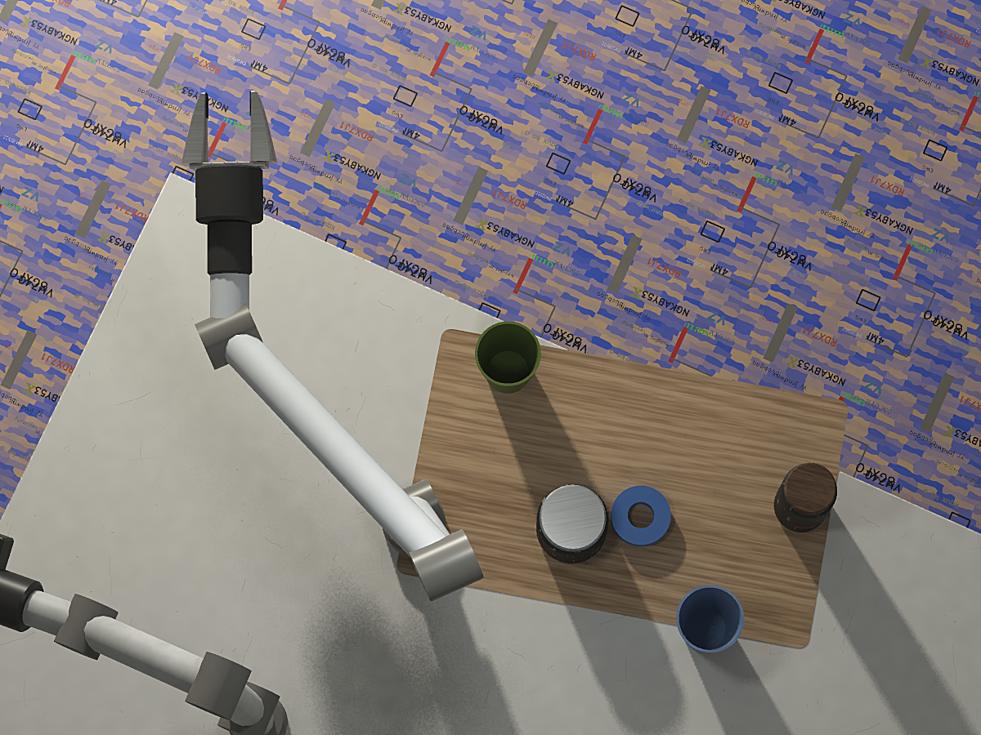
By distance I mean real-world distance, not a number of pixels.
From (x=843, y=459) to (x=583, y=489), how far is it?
0.917 meters

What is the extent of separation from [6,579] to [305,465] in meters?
0.447

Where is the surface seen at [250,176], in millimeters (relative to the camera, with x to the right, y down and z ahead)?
(-273, -218, 3867)

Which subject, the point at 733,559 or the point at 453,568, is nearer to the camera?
the point at 453,568

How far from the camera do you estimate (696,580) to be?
4072mm

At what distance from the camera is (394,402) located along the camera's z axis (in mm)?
4116

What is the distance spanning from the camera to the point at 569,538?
3985 millimetres

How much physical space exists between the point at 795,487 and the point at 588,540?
0.824 feet

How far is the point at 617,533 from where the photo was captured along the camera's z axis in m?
4.066

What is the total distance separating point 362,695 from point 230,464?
32.3 centimetres

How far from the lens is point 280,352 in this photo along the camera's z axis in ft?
13.545

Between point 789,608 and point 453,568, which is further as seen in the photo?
point 789,608

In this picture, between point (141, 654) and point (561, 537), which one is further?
point (561, 537)

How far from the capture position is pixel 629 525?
406.6cm

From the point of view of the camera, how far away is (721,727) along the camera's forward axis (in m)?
4.039

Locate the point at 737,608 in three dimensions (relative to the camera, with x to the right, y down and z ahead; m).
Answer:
(0.289, 0.282, 3.965)

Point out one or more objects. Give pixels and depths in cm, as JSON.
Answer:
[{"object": "cup", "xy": [709, 618], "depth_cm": 405.9}]

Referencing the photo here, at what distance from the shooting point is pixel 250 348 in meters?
3.839
